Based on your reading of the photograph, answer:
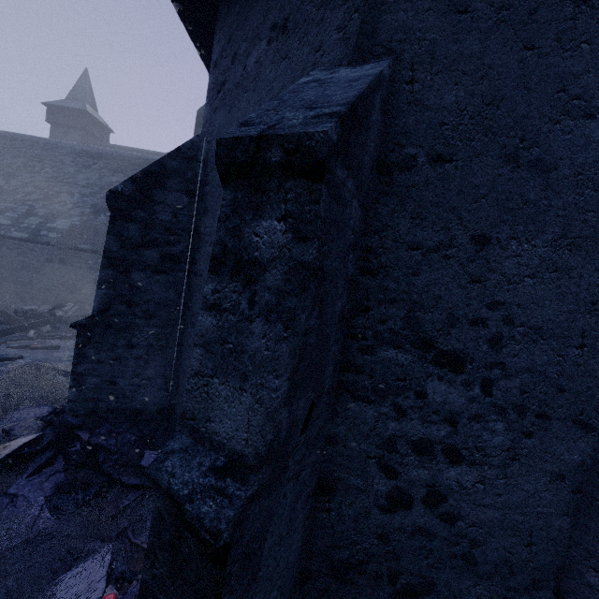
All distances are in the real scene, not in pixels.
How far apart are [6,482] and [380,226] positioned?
16.2ft

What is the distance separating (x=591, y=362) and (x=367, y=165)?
2.46 m

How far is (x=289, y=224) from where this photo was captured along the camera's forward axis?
1.54 m

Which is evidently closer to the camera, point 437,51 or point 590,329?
point 437,51

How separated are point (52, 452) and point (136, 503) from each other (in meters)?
1.22

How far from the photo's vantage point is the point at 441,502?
2.59m

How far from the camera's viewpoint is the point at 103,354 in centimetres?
441

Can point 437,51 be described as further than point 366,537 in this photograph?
No

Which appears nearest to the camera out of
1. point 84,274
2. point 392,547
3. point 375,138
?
point 375,138

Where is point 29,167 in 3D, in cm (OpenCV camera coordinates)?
(-1512, -741, 1677)

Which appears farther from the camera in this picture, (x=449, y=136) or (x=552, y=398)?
(x=552, y=398)

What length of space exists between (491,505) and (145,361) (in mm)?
4569

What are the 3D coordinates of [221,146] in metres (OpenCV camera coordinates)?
(-0.43, -0.85, 1.66)

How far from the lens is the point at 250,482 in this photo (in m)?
1.52

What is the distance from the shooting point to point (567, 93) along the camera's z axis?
2291 mm

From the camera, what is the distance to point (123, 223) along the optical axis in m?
4.25

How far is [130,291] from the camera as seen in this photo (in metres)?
4.40

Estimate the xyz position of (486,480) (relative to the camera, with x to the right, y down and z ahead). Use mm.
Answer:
(1602, 1554, 2570)

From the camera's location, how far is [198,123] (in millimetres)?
18250

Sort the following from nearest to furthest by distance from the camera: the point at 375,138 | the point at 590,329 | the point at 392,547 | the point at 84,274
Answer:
the point at 375,138 → the point at 590,329 → the point at 392,547 → the point at 84,274

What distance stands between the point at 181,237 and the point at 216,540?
4.02 meters

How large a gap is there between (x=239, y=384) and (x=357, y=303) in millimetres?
1231

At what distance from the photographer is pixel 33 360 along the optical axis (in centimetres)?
766
